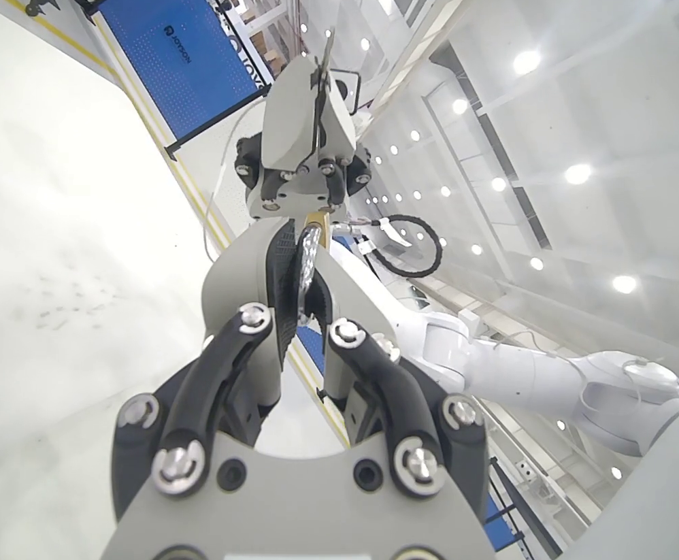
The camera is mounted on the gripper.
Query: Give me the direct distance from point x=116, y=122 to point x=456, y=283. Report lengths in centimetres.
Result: Approximately 774.5cm.
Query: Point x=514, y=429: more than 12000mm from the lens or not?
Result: No
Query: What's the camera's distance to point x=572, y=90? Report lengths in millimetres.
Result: I'd estimate 3611mm.
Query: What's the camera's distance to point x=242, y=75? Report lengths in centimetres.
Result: I'd say 279.0cm.
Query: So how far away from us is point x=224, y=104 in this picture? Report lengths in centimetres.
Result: It's 283.9cm away.
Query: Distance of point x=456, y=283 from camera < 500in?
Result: Yes
